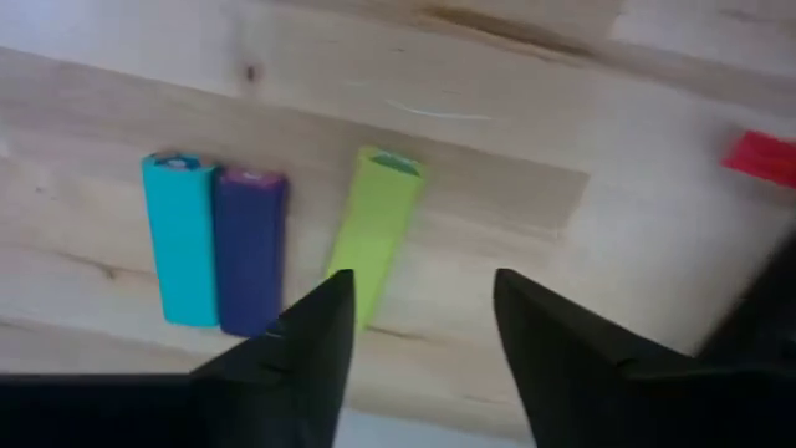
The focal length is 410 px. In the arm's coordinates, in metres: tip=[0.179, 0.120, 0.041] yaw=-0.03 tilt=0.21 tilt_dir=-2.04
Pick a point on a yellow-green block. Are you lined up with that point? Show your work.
Yellow-green block: at (391, 176)
Where the gripper would land: (436, 195)
Gap right in the image ≈ -0.016 m
Gap up in the image ≈ 0.013 m
Image right, in the arm's axes = (cos(yaw), sin(yaw)) = (cos(-0.03), sin(-0.03)) = (1.000, -0.030)
Image up, in the arm's axes = (-sin(yaw), cos(yaw)) = (0.030, 1.000)
Move = gap right × image right + gap up × image up = -0.016 × (1.000, -0.030) + 0.013 × (0.030, 1.000) = (-0.016, 0.013) m
Goal = tip + move = (0.179, 0.120) + (-0.016, 0.013) = (0.163, 0.133) m
Length of the move = √((-0.016)² + 0.013²) = 0.021 m
Lined up (within 0.02 m)? 0.021 ≥ 0.02, so no
